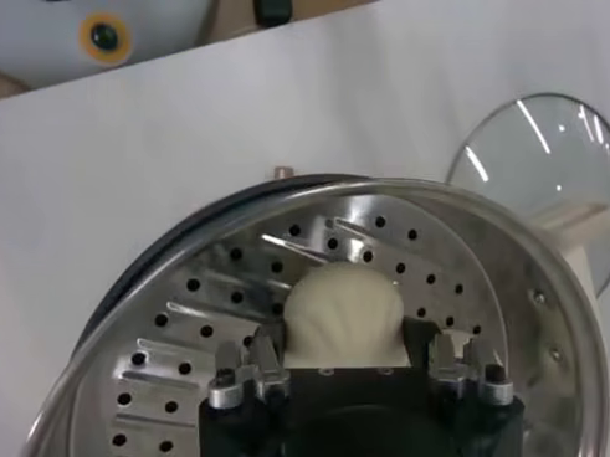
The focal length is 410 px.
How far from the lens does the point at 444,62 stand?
1.376 feet

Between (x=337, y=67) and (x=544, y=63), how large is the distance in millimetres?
254

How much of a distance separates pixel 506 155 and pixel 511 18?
0.489 ft

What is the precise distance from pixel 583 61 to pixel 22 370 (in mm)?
654

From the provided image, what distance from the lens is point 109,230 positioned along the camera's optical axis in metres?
0.347

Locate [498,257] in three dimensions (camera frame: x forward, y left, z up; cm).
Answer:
(24.3, -11.9, -1.8)

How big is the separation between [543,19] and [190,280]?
0.479 metres

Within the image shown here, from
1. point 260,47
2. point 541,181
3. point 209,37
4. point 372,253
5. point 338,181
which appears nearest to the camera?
point 338,181

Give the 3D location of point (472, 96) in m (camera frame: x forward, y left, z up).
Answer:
(0.432, -0.181, 0.142)

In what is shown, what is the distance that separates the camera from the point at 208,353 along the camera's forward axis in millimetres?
230

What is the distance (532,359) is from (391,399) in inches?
6.63

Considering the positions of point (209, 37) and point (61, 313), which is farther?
point (209, 37)

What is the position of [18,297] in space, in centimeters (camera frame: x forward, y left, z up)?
(33.3, 22.7, -5.5)

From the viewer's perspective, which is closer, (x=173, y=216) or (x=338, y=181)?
(x=338, y=181)

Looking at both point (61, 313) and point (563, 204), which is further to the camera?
point (563, 204)

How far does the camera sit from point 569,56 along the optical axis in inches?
18.19

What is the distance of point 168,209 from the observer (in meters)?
0.359

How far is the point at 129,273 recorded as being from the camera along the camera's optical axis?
0.208m

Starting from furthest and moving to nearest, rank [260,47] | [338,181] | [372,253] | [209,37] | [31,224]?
[209,37], [260,47], [31,224], [372,253], [338,181]

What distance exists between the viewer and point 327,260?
24.3 centimetres

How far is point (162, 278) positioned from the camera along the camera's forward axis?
211mm

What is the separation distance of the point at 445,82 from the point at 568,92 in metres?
0.170

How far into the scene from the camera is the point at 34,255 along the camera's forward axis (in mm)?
334
